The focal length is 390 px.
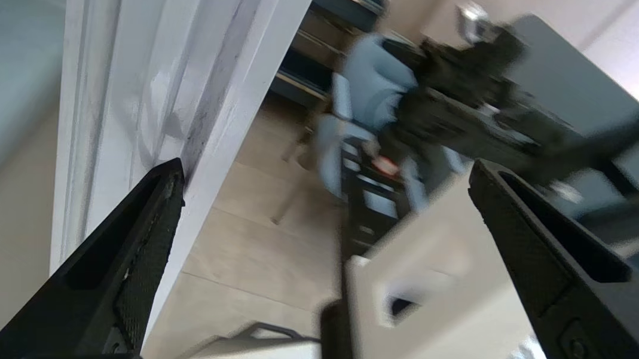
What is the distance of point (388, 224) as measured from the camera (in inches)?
25.32

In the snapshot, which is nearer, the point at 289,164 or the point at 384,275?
the point at 384,275

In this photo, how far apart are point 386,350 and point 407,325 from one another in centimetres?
3.9

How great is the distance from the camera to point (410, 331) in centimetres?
39.9

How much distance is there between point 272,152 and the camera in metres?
2.065

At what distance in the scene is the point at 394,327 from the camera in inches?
16.59

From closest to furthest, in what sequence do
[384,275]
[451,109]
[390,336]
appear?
[390,336] → [384,275] → [451,109]

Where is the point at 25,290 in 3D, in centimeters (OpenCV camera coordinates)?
(-20.7, 7.8, 26.0)

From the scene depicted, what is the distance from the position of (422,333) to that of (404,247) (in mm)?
103

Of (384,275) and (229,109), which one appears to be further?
(384,275)

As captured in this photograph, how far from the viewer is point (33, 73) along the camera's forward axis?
336mm

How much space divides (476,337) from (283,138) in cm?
191.4

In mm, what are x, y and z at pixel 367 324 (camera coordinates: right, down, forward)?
(55, 170, 458)

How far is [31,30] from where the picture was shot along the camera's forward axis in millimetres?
373

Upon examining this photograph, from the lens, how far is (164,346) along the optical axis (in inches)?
44.39

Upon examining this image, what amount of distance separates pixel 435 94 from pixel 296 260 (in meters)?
1.203

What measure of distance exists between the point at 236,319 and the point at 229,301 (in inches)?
2.67

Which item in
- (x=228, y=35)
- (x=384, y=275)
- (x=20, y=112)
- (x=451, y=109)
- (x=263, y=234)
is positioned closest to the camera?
(x=228, y=35)

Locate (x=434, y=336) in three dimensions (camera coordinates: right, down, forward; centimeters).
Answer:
(10.8, 14.8, 37.2)

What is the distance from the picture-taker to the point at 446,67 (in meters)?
0.563

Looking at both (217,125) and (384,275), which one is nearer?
(217,125)

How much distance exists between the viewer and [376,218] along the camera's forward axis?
643mm

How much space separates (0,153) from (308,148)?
6.332ft
